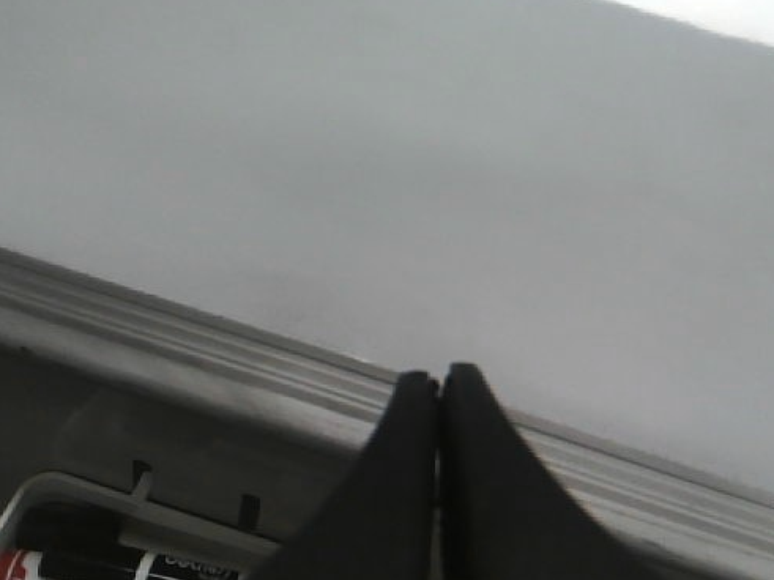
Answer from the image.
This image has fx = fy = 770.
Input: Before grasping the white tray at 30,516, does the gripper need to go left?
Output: yes
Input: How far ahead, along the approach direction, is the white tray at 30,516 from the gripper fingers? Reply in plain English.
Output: Measured along the approach axis, the fingertips are short of the white tray at 30,516 by 12.5cm.
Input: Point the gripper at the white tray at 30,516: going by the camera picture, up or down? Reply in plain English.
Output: In the camera picture, the jaws need to travel toward the white tray at 30,516 by going down.
